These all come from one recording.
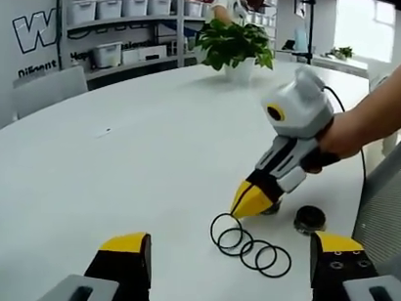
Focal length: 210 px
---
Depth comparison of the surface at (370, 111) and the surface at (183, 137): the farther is the surface at (183, 137).
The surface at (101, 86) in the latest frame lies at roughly 240 centimetres from the camera.
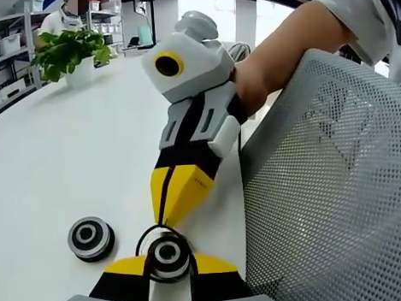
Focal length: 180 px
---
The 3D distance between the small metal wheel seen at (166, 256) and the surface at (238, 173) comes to 14 centimetres.
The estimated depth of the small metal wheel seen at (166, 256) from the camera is 12 centimetres.
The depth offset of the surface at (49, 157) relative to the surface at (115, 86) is -33 centimetres.
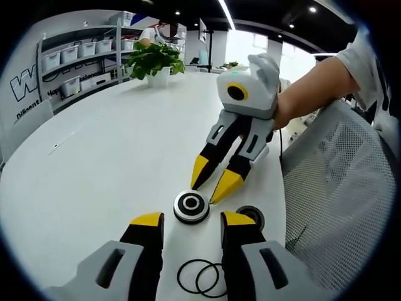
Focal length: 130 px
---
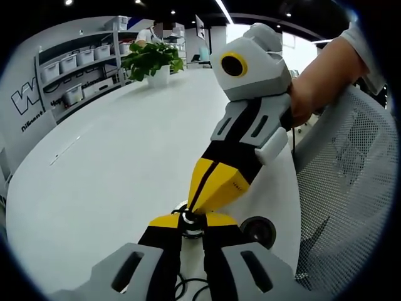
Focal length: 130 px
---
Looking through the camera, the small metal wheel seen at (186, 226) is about 12 centimetres away.
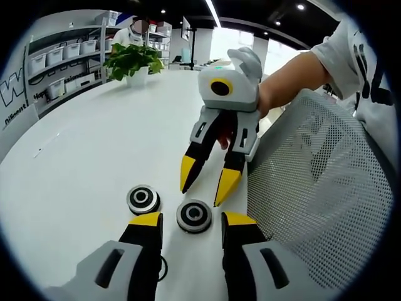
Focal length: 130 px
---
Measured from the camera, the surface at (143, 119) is 34 centimetres away.
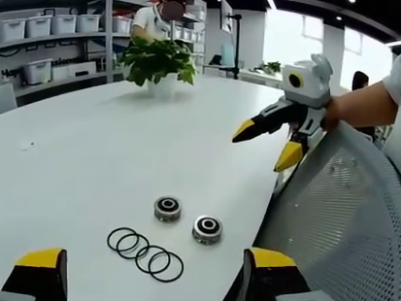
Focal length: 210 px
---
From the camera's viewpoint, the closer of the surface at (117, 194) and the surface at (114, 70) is the surface at (117, 194).
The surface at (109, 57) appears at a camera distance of 235 centimetres.
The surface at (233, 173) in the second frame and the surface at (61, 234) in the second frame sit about 21 centimetres from each other.
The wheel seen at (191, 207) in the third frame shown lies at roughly 14 centimetres from the camera.
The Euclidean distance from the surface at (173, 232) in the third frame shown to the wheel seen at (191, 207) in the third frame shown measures 4 centimetres.
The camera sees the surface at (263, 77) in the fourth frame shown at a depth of 9 centimetres.
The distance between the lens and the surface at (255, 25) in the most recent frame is 459 centimetres.
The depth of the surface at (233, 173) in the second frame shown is 23 centimetres.
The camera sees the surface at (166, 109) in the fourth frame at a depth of 39 centimetres.
